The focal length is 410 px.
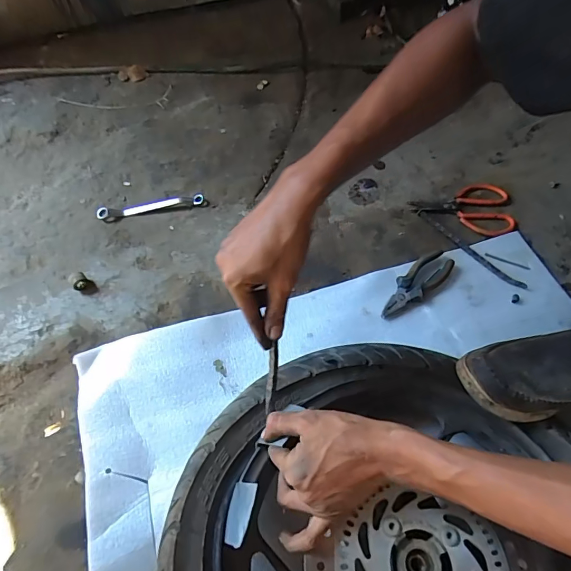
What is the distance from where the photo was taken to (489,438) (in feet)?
1.60

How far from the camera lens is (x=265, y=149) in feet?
2.80

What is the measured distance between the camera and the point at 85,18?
3.446ft

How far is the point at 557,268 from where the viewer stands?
0.69 m

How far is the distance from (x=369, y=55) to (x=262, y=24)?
1.018 feet

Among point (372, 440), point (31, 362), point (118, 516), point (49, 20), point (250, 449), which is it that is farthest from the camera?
point (49, 20)

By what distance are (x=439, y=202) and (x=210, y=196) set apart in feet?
1.40

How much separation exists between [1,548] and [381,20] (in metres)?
1.26

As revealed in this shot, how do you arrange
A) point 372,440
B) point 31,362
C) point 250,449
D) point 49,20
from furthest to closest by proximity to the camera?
point 49,20 > point 31,362 > point 250,449 > point 372,440

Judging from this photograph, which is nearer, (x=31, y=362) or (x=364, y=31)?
(x=31, y=362)

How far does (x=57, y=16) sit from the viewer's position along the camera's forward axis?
1.02m

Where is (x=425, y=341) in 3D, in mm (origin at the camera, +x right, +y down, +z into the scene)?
(209, 83, 612)

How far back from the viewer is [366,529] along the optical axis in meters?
0.40

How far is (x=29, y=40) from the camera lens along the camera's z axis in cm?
103.2

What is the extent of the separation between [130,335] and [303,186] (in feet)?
1.26

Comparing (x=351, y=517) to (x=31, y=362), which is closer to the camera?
(x=351, y=517)

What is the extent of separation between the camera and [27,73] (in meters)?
0.98

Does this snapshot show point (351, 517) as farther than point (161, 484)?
No

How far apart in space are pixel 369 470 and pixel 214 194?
1.854 feet

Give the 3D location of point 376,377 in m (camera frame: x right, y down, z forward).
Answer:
(0.113, 0.114, 0.510)

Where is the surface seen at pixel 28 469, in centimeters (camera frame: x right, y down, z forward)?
(-34.5, 24.8, 55.0)

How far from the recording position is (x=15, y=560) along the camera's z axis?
0.49 metres

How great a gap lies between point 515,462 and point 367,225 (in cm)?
48.7
